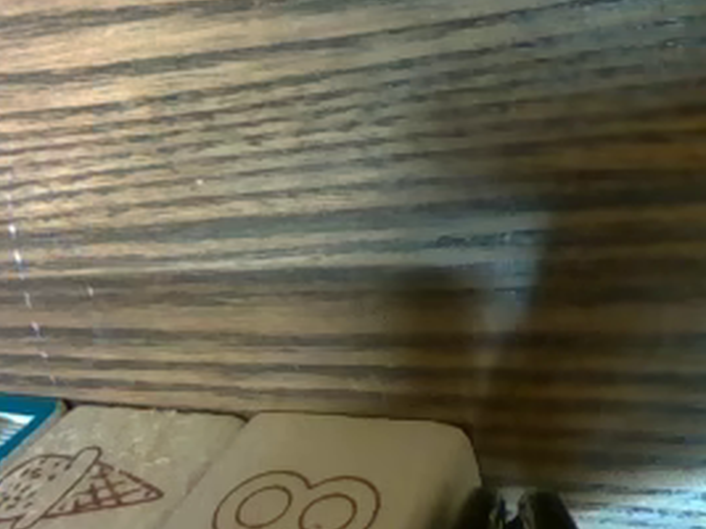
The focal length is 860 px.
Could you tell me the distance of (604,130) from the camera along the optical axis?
7.3 cm

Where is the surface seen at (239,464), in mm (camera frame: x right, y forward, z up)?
(-13, 105, -23)

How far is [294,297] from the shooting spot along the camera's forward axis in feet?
0.329

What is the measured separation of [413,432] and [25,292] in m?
0.055

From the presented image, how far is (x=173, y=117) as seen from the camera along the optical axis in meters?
0.095

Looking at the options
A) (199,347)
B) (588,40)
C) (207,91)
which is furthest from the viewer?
(199,347)

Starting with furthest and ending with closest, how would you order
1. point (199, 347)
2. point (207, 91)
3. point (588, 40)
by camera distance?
point (199, 347) → point (207, 91) → point (588, 40)

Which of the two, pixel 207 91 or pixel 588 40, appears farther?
pixel 207 91

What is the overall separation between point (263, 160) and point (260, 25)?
0.57 inches

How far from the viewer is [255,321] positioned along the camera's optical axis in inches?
4.13

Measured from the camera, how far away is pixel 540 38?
0.236ft

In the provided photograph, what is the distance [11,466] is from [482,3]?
3.35 inches

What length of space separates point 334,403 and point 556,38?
0.177ft

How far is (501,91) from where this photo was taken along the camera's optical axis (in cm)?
7.6

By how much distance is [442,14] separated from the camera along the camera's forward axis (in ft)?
0.245

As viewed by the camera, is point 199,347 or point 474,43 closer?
point 474,43

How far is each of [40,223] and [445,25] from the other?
6.1cm

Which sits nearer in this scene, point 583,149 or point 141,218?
point 583,149

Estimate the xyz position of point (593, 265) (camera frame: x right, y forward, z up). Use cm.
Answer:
(2.3, 8.1, 0.0)

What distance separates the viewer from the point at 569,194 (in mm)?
78

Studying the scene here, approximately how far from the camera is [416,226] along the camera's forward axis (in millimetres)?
88

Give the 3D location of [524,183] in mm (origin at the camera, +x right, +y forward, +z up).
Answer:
(16, 80, 8)

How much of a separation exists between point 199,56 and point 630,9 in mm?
44
